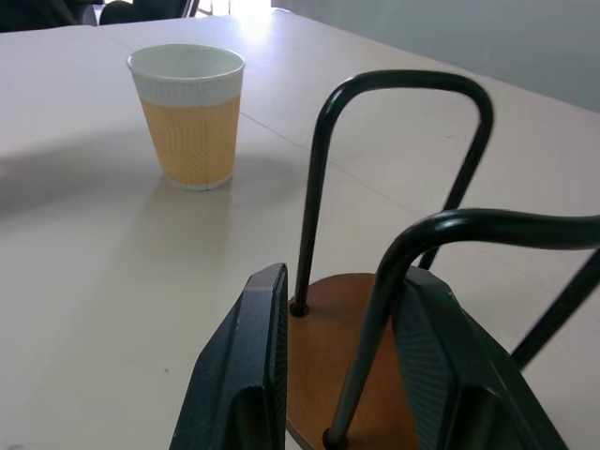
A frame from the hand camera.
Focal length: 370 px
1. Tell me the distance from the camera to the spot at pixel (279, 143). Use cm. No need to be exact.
35 centimeters.
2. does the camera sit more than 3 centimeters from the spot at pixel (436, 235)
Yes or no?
Yes.
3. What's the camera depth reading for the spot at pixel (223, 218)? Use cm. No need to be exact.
26 centimeters.
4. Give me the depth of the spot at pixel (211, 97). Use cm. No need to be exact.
24 centimeters.
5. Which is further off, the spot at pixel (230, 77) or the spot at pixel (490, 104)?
The spot at pixel (230, 77).
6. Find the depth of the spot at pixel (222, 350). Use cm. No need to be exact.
7 centimeters.
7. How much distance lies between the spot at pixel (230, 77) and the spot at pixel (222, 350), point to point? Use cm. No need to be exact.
21 centimeters.
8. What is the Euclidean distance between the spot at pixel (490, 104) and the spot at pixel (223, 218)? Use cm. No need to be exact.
19 centimeters.
